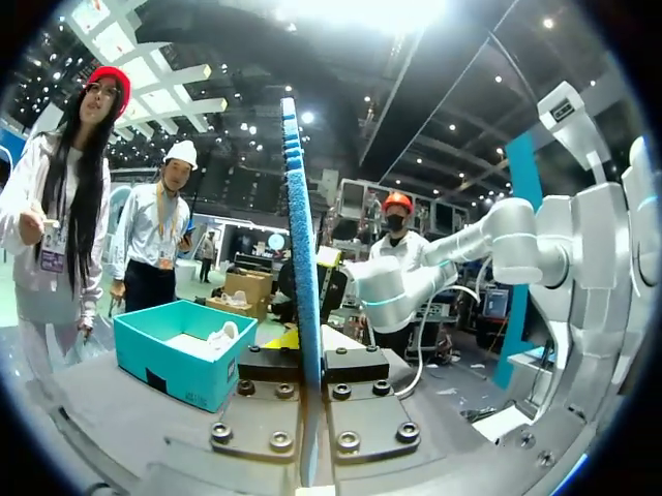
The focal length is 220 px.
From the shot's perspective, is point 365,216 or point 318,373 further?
point 365,216

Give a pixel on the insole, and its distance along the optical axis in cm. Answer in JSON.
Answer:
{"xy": [301, 270], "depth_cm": 7.5}

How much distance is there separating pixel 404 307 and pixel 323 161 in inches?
254.64

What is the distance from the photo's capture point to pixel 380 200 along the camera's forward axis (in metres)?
2.502

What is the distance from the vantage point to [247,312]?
9.067 feet

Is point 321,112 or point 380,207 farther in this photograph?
point 321,112

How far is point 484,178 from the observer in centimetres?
505.2

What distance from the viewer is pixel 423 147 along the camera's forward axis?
483.4 centimetres

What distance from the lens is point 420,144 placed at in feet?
15.620

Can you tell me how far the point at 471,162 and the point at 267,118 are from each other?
571.2 cm

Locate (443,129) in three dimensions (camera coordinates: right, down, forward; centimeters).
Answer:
(282.6, -280.3, 408.4)

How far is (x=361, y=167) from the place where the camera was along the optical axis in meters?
5.767

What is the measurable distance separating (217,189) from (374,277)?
23.009ft

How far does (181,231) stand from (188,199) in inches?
234.45

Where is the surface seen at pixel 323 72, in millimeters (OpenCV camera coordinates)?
(-19, -3619, 3466)

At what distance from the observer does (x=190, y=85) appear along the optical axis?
3.614m

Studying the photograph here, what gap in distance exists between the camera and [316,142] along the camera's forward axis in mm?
5584

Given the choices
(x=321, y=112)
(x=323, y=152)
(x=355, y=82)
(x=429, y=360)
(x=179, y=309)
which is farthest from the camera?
(x=323, y=152)
